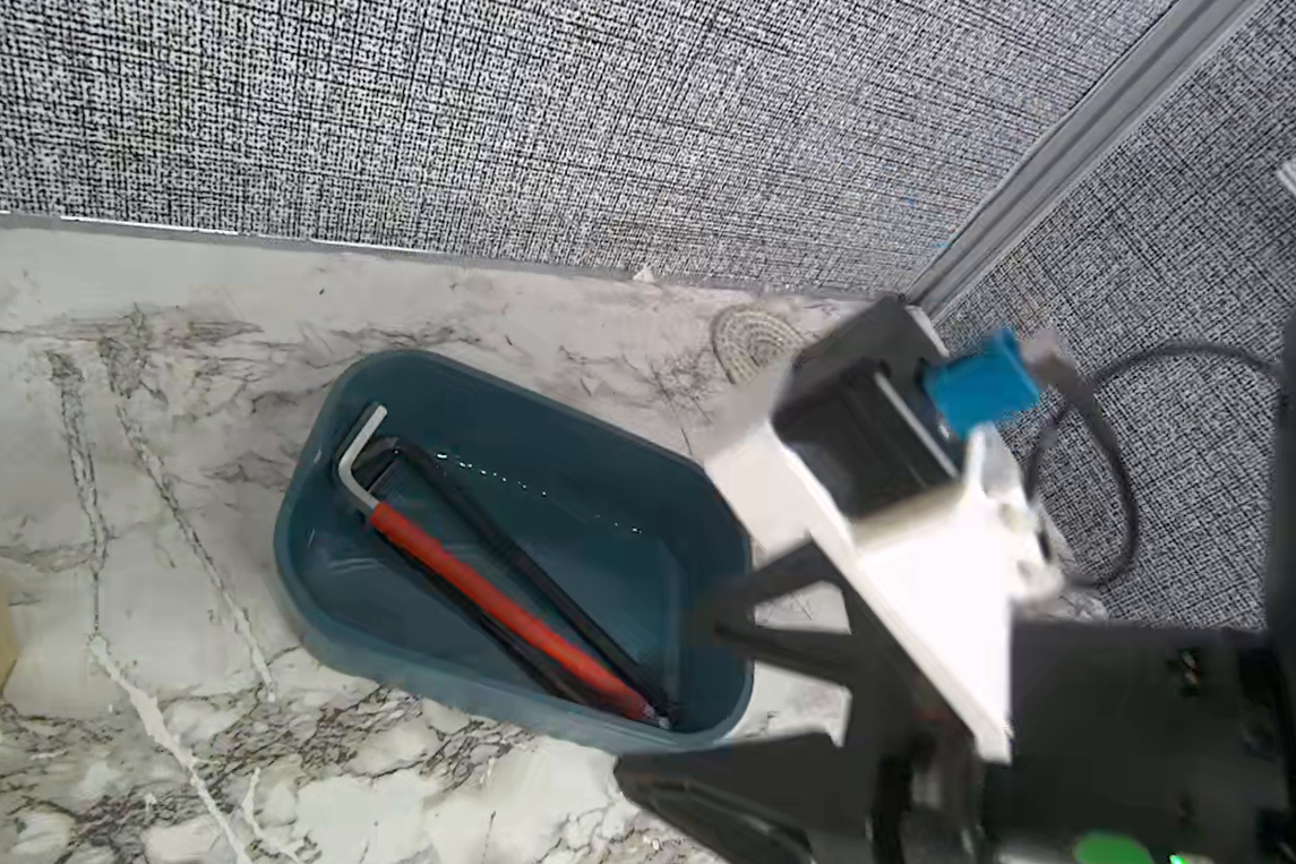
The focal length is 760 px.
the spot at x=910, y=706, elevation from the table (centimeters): 23.7
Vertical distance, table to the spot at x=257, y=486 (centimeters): 0.0
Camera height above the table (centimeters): 36.9
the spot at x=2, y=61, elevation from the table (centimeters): 6.5
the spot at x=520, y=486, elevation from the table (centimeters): 0.0
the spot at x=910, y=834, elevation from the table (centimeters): 22.9
